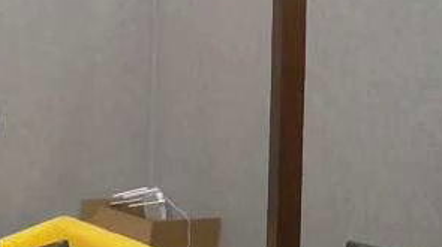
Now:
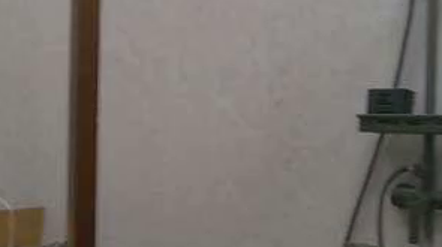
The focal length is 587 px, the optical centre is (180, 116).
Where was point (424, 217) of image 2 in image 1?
out of view
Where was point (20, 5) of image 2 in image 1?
[198, 15]
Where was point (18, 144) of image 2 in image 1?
[195, 154]
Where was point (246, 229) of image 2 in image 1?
out of view
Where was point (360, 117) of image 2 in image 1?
out of view
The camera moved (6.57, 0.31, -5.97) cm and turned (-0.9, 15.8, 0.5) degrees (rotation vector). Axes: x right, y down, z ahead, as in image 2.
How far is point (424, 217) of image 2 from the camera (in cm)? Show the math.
Same point in image 1: out of view, so can't triangulate
Depth ≈ 125.6 cm
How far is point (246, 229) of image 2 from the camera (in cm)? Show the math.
Same point in image 1: out of view, so can't triangulate
Depth ≈ 163.1 cm
